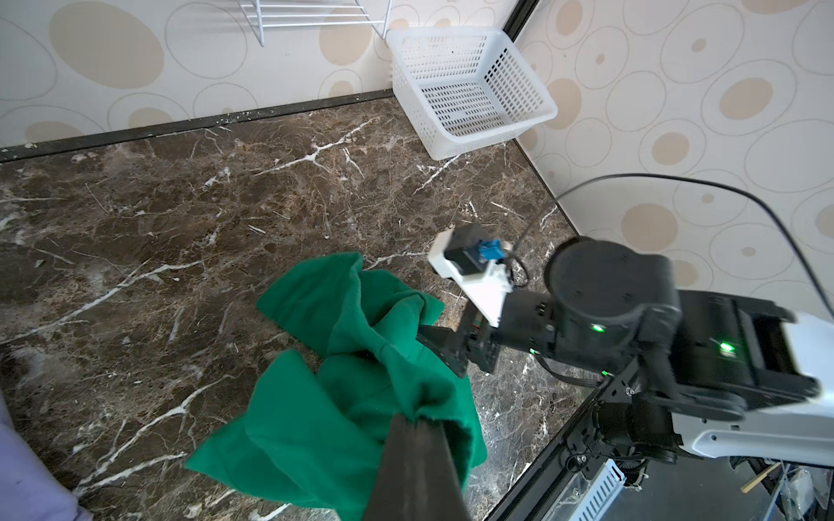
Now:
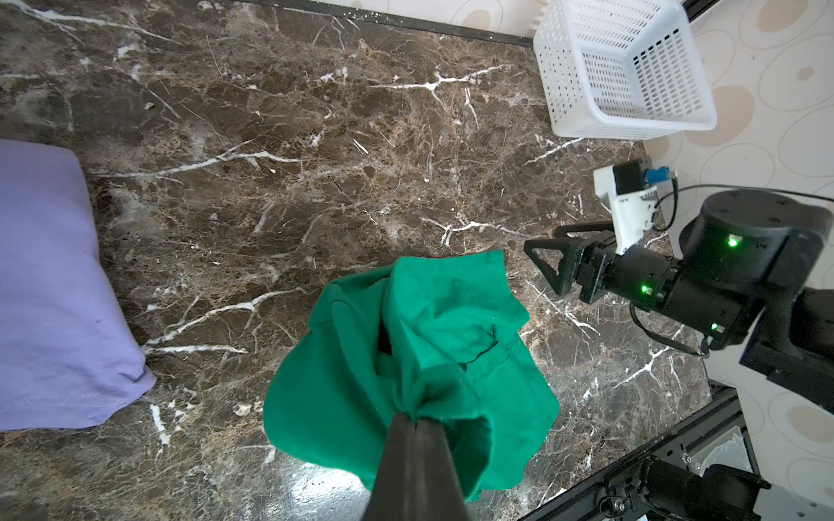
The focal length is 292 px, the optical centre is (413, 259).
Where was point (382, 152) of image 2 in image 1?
[279, 227]
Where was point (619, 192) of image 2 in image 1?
moved
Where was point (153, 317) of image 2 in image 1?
[81, 456]
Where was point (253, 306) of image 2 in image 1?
[183, 409]
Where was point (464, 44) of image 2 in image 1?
[332, 113]
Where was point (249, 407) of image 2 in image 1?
[200, 505]
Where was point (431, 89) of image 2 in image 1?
[312, 159]
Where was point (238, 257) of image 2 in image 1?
[158, 369]
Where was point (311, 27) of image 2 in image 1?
[186, 144]
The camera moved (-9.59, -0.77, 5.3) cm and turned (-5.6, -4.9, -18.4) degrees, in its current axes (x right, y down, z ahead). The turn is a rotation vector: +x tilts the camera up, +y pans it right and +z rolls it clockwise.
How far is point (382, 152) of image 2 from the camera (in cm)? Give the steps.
Match in image 1: (279, 227)
Lens distortion: small
Without the rotation = (279, 227) rotated by (5.6, 4.9, 18.4) degrees = (326, 163)
Disparity in x = 326 - 382 = -56 px
Pixels from centre = 326 - 413 = -87 px
Depth = (focal length · move right - pixels from centre · move ahead) / disparity = (292 · (-9.59) - (-87) · 5.3) / (-56) = (-2800.28 - (-461.1)) / (-56) = -2339.18 / (-56) = 41.8 cm
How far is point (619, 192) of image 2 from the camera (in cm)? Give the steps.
Match in image 1: it moved, so can't triangulate
Depth by eye ≈ 30.2 cm
